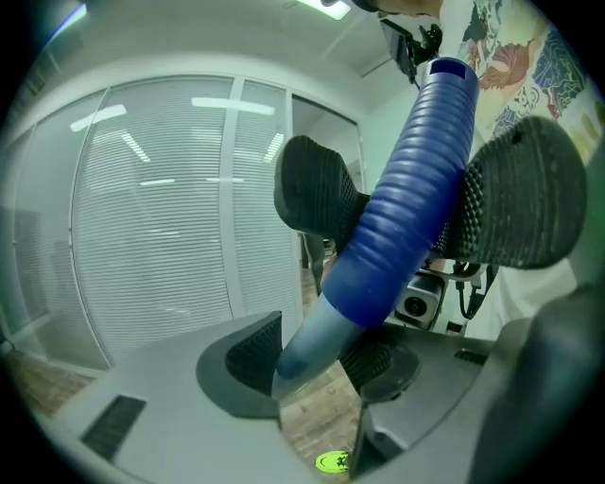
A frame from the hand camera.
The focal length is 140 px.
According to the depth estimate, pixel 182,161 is 71.0 centimetres from the camera.
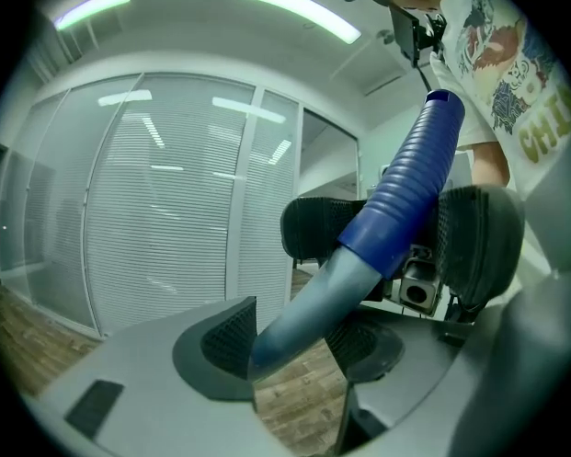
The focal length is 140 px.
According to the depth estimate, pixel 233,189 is 103.5 centimetres from the camera.
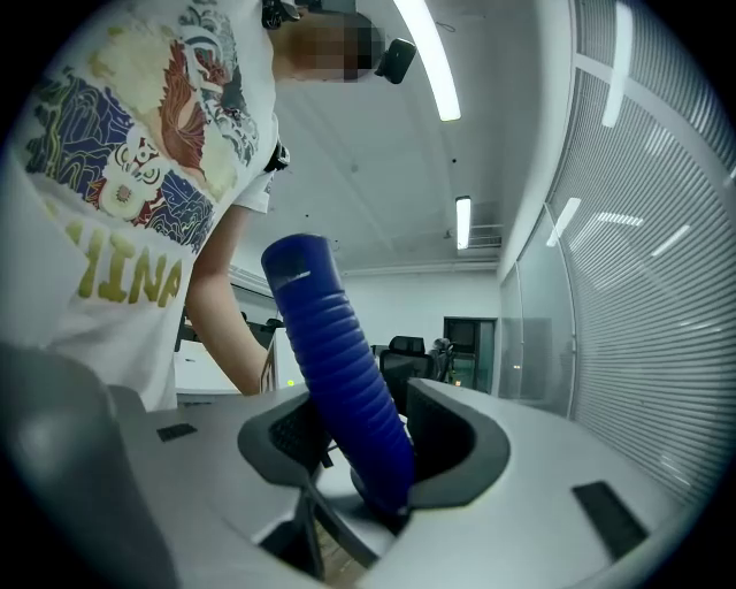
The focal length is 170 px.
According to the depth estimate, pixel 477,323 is 387.6 centimetres from the camera.
